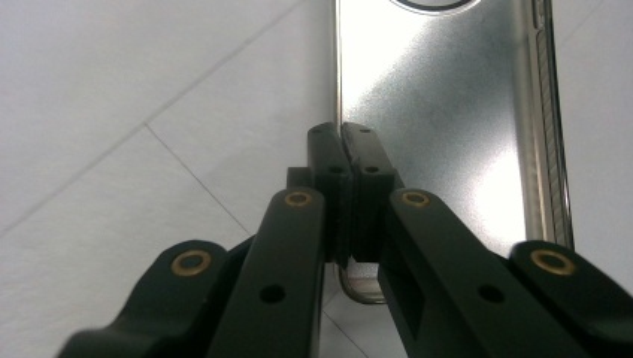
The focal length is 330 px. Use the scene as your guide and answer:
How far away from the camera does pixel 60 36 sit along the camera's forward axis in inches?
4.74

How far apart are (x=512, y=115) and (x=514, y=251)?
0.09 metres

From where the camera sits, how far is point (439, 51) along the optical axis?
0.439 feet

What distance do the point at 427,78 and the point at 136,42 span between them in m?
0.12

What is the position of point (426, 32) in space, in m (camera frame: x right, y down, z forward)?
(0.046, -0.062, 0.135)

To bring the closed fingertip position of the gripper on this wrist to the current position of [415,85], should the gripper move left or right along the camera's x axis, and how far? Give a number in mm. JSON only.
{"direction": "right", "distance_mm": 35}

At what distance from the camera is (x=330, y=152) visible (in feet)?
0.31

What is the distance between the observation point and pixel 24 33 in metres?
0.12

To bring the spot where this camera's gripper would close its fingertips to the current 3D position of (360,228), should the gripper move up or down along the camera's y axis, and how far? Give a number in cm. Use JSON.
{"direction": "down", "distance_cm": 1.8}

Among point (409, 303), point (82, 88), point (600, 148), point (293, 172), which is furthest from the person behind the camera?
point (600, 148)

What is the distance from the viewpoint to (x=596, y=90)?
14.5 centimetres

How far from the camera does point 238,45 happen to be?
0.423 feet

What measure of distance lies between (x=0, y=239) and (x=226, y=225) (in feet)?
0.24

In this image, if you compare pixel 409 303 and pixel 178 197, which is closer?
pixel 409 303

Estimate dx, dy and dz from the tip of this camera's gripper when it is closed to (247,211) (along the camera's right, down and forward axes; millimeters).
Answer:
(-30, 16, 10)

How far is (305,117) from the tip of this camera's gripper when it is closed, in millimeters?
29

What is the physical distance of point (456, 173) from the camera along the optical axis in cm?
12.8

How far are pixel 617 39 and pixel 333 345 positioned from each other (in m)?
0.19

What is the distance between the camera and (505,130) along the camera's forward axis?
13.2 cm

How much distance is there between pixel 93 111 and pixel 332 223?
98mm

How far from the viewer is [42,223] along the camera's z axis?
0.11 m

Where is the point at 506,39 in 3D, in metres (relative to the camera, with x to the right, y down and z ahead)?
(0.083, -0.061, 0.141)

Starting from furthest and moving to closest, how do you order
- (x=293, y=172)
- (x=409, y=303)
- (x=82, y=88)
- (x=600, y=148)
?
1. (x=600, y=148)
2. (x=82, y=88)
3. (x=293, y=172)
4. (x=409, y=303)

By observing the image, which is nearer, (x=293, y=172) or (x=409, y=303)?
(x=409, y=303)

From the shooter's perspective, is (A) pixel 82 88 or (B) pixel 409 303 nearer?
(B) pixel 409 303

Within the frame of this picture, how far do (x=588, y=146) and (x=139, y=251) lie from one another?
18.6 centimetres

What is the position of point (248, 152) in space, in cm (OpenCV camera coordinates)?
(-2.6, -1.0, 12.2)
